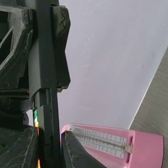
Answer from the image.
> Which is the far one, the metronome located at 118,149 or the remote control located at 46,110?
The metronome
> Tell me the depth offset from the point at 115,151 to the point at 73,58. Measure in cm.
Approximately 16.8 centimetres
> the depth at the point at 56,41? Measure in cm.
Approximately 15.7 centimetres
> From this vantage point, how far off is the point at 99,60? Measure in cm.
Approximately 72.1 centimetres
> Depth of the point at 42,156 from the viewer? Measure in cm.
Approximately 13.6 centimetres
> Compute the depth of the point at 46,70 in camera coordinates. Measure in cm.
Approximately 14.7 centimetres
